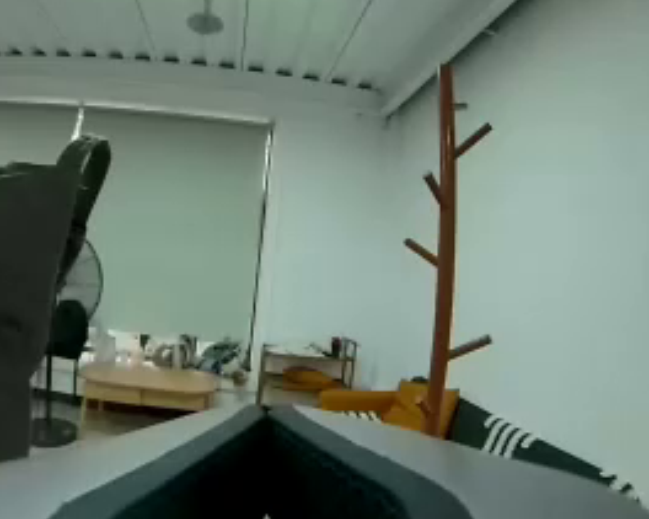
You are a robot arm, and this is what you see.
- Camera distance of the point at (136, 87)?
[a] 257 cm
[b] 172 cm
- [a] 257 cm
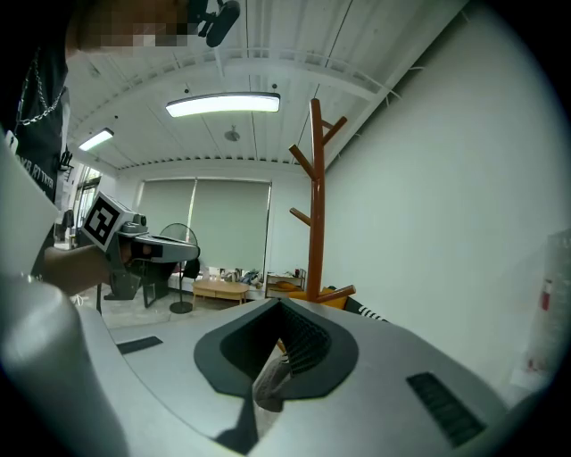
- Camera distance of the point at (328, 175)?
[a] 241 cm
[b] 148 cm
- [a] 241 cm
